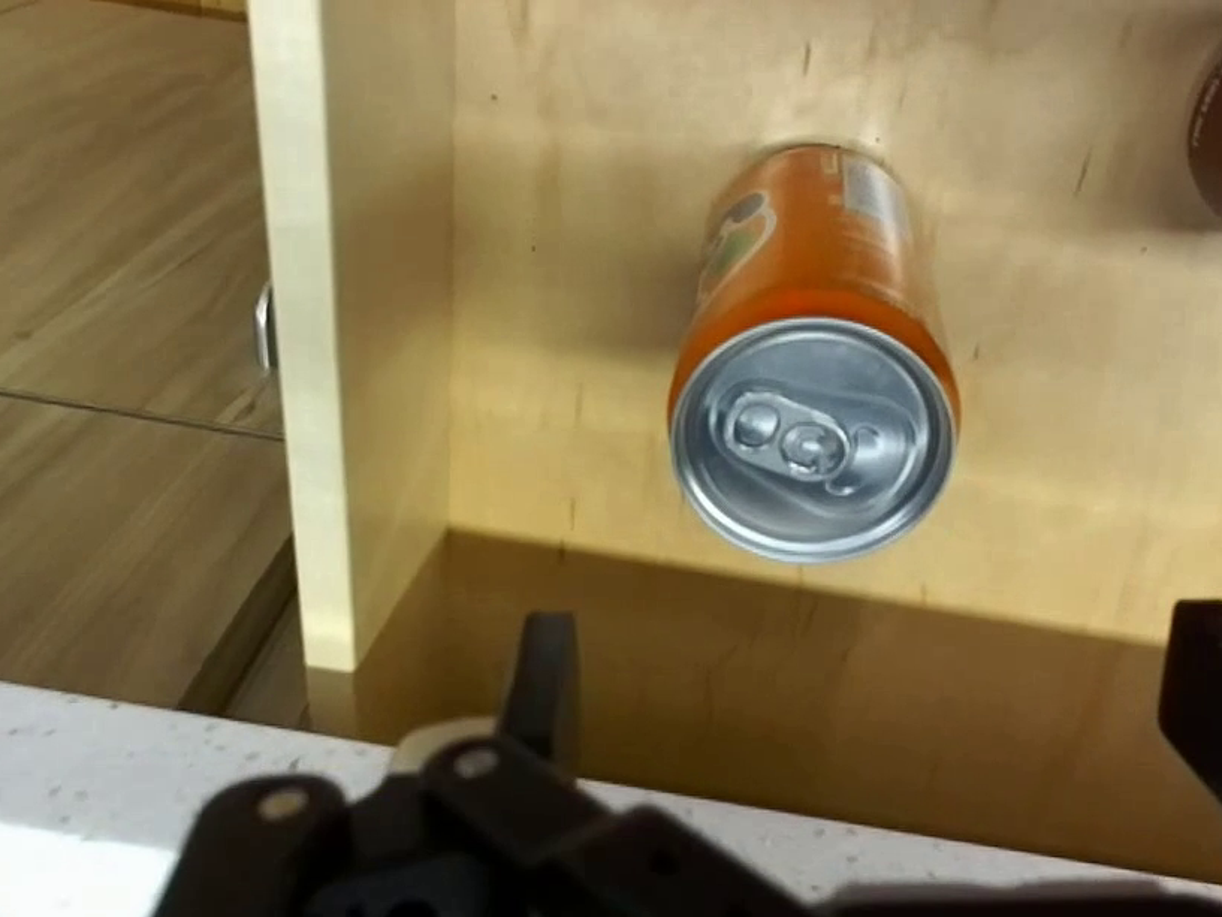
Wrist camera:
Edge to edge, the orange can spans 5 cm.
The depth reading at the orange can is 20 cm.
